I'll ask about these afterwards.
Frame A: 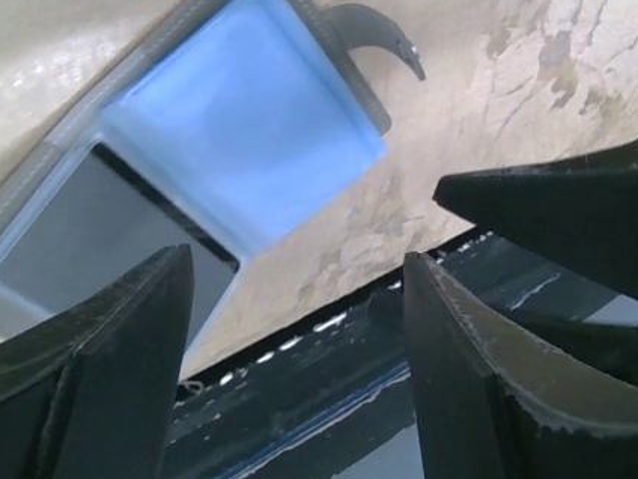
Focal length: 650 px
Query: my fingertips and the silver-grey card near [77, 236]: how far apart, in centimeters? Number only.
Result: 10.8
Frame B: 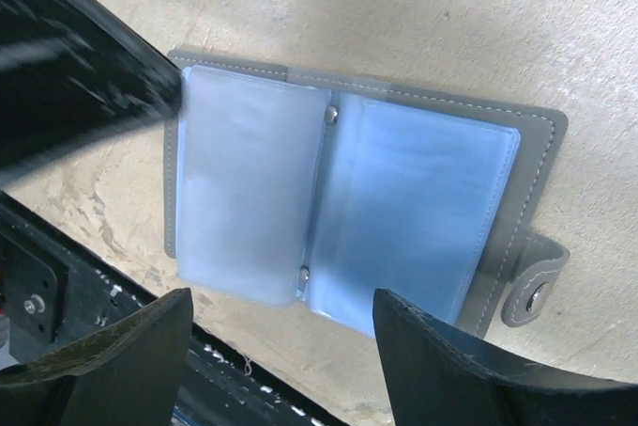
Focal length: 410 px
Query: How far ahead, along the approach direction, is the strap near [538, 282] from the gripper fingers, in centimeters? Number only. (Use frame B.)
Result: 0.7
